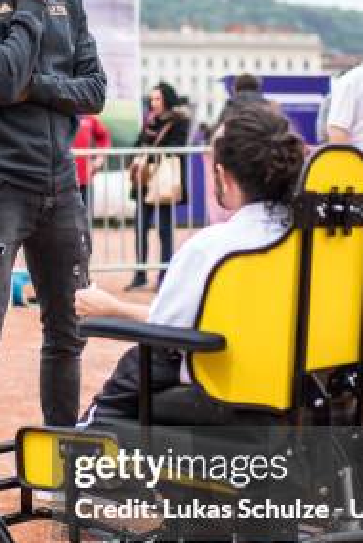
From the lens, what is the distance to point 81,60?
172 inches

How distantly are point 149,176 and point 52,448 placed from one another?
859 centimetres

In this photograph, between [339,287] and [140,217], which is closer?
[339,287]

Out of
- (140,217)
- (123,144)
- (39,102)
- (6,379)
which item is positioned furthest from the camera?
(123,144)

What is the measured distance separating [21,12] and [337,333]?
147 centimetres

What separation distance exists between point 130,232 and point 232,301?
41.2 ft

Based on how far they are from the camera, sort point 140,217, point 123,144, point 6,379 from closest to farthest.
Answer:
1. point 6,379
2. point 140,217
3. point 123,144

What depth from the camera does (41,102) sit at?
418 cm

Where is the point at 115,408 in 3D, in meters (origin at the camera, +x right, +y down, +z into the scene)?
(-0.16, 0.34, 3.43)

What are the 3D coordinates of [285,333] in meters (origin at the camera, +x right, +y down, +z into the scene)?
(0.23, 0.14, 3.08)

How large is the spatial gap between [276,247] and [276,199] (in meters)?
0.20

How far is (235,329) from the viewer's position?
312cm

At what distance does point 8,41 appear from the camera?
4.00 m

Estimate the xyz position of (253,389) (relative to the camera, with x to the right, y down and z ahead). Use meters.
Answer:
(0.16, 0.26, 3.13)

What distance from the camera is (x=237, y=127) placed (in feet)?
10.7

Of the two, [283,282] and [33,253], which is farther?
[33,253]

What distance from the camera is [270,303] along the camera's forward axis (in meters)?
3.10

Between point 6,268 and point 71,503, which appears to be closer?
point 71,503

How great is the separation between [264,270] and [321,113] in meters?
9.39

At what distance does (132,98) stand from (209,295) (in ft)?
46.9

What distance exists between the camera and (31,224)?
4.26 m

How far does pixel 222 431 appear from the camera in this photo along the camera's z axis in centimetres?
319

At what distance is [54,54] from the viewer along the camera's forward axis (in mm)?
4265
